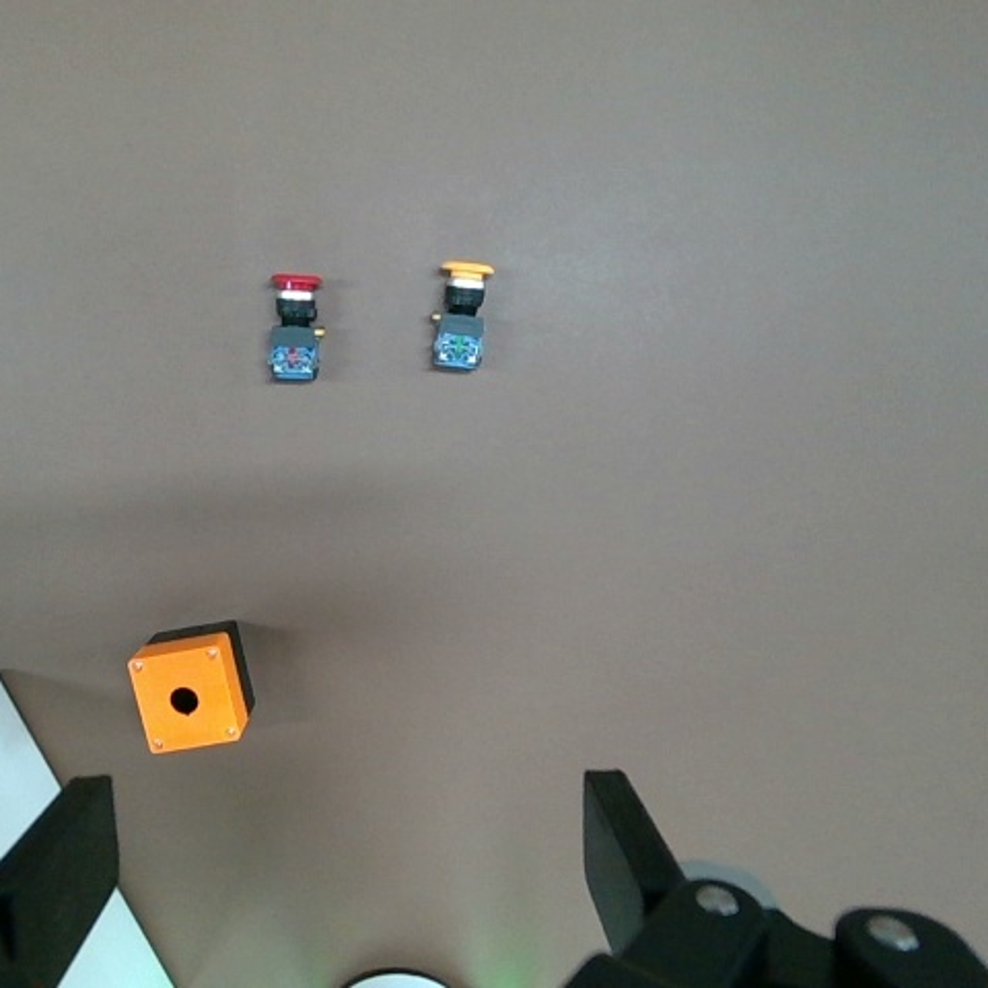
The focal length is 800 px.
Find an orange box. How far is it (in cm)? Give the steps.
Location: (188, 674)
Edges: (178, 630), (206, 745)
Size in the image = √((206 - 178)² + (745 - 630)²) = 118 px
Real size ≈ 9.2 cm
Depth = focal length × real size / size in the image = 800 × 9.2 / 118 = 62.4 cm
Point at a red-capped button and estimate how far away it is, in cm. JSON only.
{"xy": [289, 283], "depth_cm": 58.5}
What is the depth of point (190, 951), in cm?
71.1
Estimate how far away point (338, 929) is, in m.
0.706
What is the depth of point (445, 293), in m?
0.598
